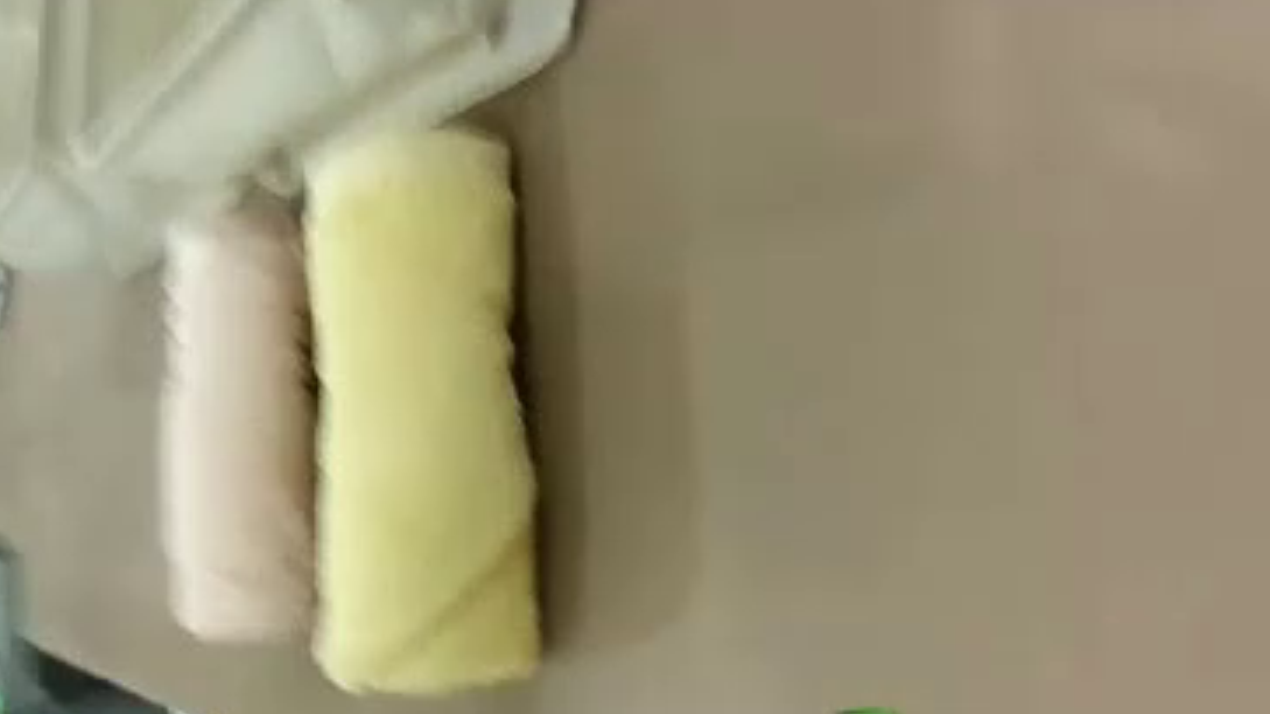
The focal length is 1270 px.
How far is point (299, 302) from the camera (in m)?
0.616
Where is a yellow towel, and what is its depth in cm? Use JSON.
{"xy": [428, 610], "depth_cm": 44.7}
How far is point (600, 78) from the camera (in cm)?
45.7
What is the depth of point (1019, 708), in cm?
30.7
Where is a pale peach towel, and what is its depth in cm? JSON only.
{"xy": [243, 397], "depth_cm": 59.6}
